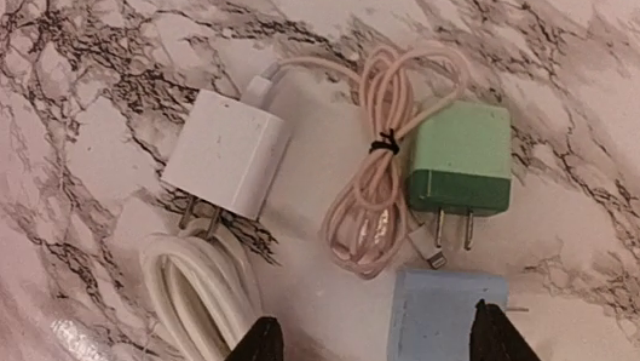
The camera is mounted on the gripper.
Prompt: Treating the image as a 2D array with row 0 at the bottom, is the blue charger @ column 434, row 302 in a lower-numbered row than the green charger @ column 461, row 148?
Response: Yes.

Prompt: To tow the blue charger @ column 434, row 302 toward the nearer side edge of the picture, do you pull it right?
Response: Yes.

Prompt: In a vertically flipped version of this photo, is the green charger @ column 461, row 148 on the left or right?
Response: Right.

